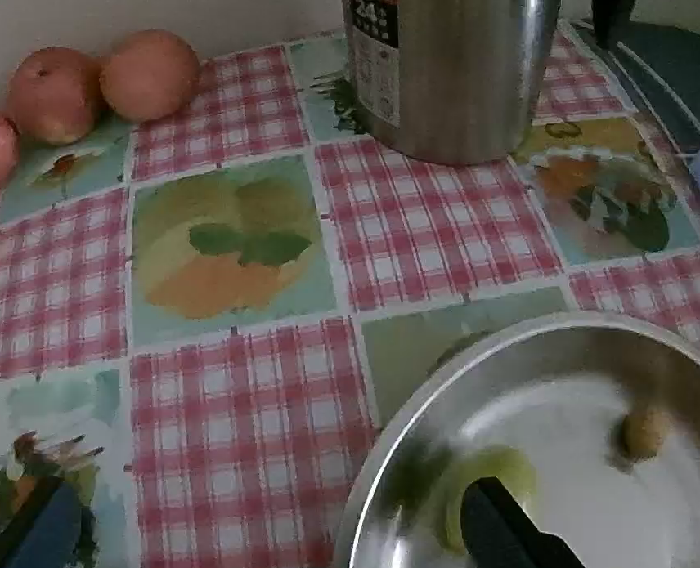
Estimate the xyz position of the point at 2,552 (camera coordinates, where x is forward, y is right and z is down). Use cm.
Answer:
(6.3, -6.0, 4.6)

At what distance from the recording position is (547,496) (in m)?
0.21

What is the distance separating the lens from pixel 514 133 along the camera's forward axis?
29.5 centimetres

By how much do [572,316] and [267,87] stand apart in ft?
0.86

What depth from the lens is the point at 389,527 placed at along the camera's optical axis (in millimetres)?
195

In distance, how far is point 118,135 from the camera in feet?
1.12

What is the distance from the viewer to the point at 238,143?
1.054 ft

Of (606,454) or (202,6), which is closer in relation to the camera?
(606,454)

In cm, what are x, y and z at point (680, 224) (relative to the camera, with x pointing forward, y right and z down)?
(27.9, 22.1, -4.6)

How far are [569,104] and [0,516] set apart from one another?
0.46 m

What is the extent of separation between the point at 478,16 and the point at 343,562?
0.25m

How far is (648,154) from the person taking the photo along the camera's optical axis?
30.7cm

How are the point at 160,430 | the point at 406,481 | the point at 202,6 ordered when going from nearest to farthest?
the point at 406,481 → the point at 160,430 → the point at 202,6

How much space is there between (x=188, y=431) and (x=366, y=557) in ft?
0.36

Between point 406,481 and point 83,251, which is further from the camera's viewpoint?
point 83,251

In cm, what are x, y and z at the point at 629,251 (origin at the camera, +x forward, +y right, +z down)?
(27.0, 17.0, -2.4)

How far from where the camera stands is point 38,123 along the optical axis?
1.014 feet

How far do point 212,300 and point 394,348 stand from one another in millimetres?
100

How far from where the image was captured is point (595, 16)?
0.18 m

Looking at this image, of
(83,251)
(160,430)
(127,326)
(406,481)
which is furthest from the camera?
(83,251)

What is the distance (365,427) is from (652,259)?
0.20 meters

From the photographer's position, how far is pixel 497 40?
0.758 ft

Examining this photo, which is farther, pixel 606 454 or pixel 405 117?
pixel 405 117
